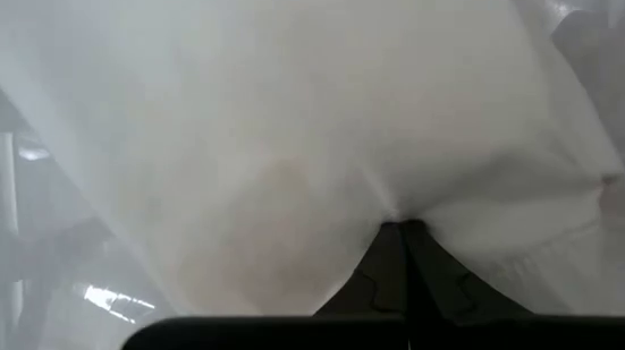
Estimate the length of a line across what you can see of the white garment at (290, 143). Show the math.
Actual size ~ 17.4 cm
Edges: (47, 143), (609, 143)
Size in pixels = 609 - 47 = 562 px
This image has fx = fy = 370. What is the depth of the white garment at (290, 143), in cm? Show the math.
Distance from the camera = focal length * actual size / size in pixels = 370 * 17.4 / 562 = 11.5 cm
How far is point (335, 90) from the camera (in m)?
0.109
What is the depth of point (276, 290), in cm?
12.5
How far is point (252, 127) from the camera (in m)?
0.113
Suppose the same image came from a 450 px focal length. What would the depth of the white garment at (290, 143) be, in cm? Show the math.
Distance from the camera = focal length * actual size / size in pixels = 450 * 17.4 / 562 = 13.9 cm
